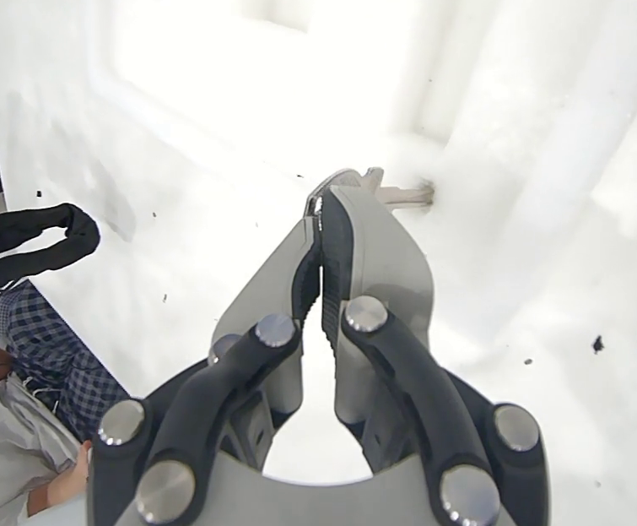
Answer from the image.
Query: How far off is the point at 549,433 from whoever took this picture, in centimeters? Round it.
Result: ~19 cm.
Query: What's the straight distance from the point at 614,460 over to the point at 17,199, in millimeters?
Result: ~775 mm.
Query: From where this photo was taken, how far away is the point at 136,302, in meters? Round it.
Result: ~0.44 m.
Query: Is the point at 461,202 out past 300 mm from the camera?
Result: No.
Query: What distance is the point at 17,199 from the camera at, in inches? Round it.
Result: ~24 in.
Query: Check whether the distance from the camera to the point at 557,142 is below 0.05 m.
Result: No.
